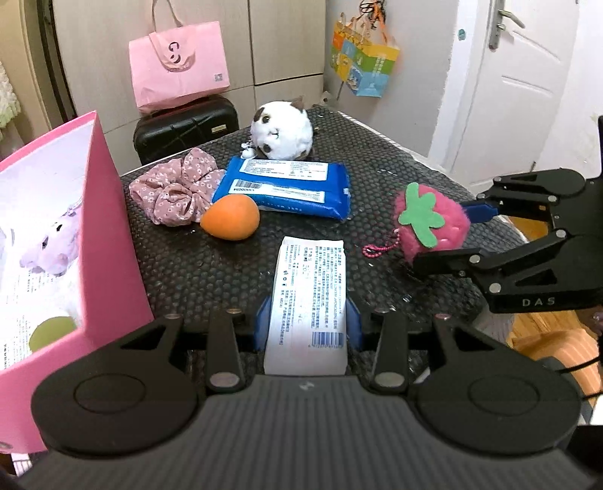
Along whichever side is longest, how long is the blue packet in mm? Leave out the unit.
128
I'm trying to tell which is farther from the camera, the purple plush toy or the pink box at [114, 296].
purple plush toy
Which is nearer to us in this shot, the black suitcase or the blue packet?
blue packet
